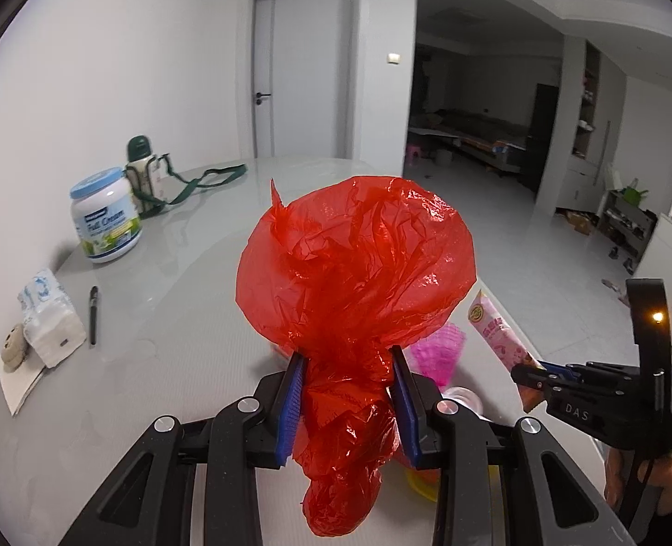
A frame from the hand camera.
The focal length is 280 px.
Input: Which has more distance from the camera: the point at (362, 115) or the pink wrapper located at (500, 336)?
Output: The point at (362, 115)
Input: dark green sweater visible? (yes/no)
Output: No
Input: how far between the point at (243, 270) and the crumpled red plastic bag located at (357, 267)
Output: 1.8 in
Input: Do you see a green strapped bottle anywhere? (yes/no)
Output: Yes
